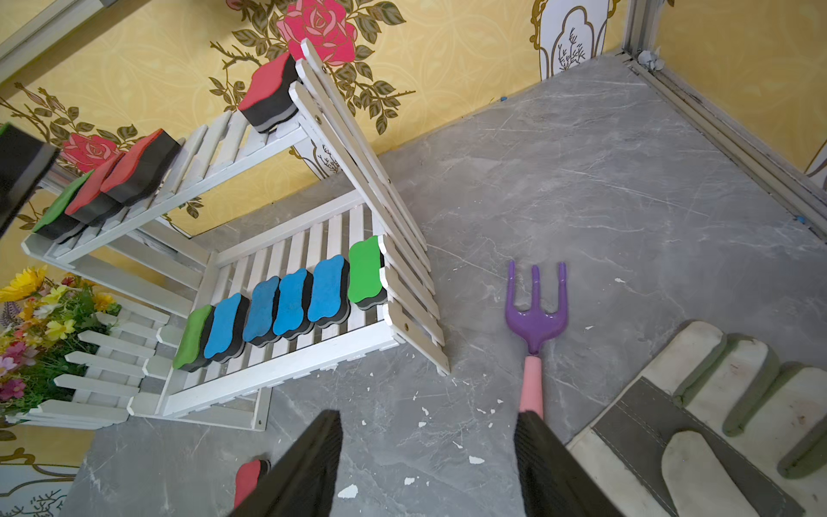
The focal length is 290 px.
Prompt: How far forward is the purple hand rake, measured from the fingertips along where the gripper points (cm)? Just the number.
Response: 23.7

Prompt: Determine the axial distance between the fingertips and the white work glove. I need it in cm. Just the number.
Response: 11.0

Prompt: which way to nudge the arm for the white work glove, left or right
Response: right

